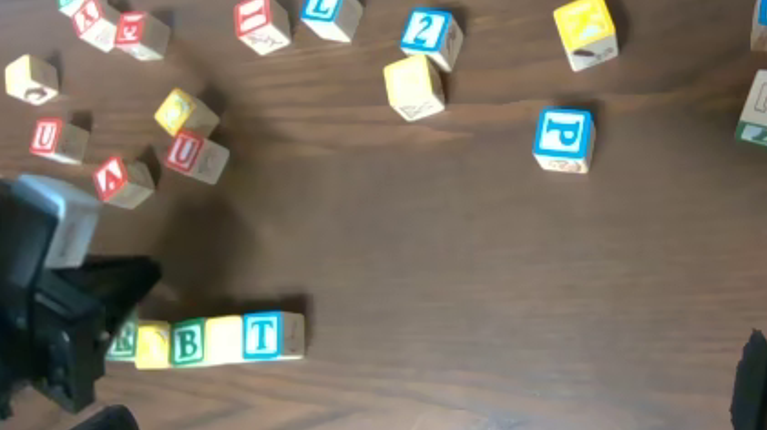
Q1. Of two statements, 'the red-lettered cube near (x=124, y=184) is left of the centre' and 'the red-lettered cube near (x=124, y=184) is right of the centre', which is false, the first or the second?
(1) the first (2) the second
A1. 2

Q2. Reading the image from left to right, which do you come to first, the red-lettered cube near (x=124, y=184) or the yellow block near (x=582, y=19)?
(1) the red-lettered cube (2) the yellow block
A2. 1

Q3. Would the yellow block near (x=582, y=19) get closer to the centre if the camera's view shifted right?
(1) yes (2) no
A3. 1

